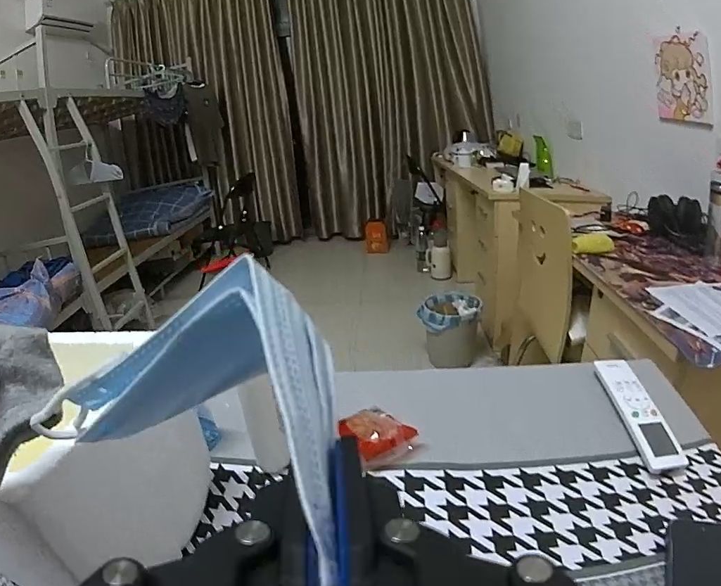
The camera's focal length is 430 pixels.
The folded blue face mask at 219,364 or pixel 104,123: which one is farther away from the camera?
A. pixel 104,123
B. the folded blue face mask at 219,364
A

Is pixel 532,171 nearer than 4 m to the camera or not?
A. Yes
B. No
A

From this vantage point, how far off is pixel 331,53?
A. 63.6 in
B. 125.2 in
B

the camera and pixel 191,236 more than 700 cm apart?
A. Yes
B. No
B

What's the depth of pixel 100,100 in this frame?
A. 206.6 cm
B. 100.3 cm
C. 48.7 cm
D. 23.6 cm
A

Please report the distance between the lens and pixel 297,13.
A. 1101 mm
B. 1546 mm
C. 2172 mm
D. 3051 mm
D

